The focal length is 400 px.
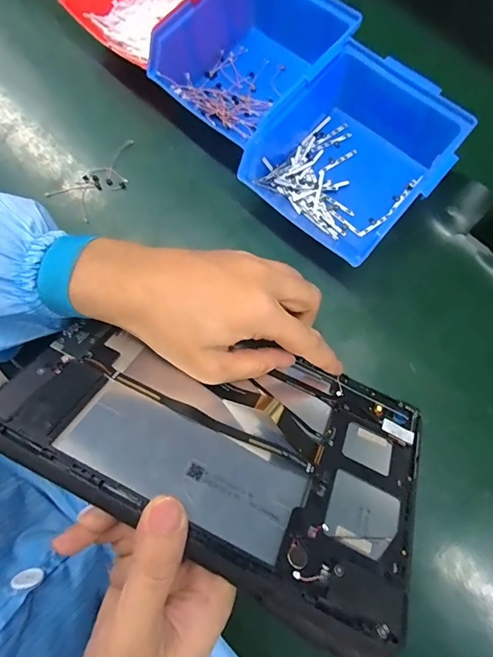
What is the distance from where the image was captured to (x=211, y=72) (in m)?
0.375

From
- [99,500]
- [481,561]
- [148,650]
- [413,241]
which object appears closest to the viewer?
[148,650]

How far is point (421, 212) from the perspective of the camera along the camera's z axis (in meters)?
0.336

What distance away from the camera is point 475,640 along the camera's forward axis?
0.871 ft

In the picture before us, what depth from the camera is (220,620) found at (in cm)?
20.0

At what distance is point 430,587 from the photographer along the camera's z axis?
0.275 meters

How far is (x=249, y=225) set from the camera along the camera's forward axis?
354 mm

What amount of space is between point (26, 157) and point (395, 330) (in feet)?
1.218

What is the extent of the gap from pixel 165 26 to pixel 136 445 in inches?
12.78

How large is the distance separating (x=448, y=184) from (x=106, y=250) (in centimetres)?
28.2

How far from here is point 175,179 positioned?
1.191ft

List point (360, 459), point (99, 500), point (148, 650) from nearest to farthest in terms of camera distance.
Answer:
point (148, 650) < point (99, 500) < point (360, 459)

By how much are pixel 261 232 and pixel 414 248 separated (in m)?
0.129

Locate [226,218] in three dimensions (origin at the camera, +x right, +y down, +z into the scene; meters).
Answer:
(-0.018, -0.099, 0.359)

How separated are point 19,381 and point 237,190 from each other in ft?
0.764

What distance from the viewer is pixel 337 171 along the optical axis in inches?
13.75

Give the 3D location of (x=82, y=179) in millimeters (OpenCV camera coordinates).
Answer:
(-149, -135, 362)

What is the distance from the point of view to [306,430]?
253 mm

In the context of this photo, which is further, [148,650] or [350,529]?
[350,529]

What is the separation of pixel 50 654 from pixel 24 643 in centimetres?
2.4

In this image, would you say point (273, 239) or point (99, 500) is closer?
point (99, 500)

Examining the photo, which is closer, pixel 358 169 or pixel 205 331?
pixel 205 331

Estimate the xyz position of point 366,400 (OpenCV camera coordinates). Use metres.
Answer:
(0.085, 0.051, 0.283)
